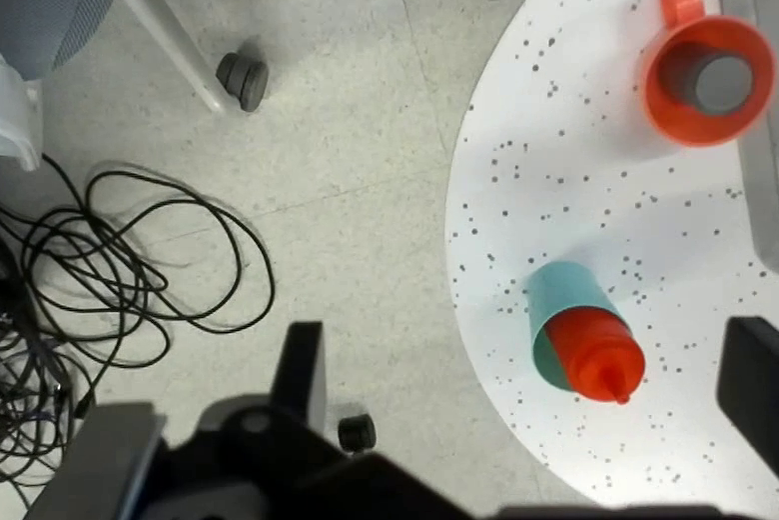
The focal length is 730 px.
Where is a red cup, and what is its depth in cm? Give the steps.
Position in the image: (703, 130)
Endpoints: (656, 38), (756, 121)
Size in the image = √((756 − 656)² + (121 − 38)²) = 130 px
Actual size ≈ 5.8 cm
Depth = focal length × actual size ÷ size in the image = 730 × 5.8 ÷ 130 = 32.6 cm
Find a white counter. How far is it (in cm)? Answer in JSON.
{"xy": [524, 189], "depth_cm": 38.7}
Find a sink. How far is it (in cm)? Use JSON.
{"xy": [767, 202], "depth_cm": 37.6}
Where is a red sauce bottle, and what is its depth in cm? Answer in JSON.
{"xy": [598, 352], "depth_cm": 31.7}
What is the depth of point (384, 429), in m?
1.14
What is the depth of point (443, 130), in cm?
94.6
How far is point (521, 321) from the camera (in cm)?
41.6
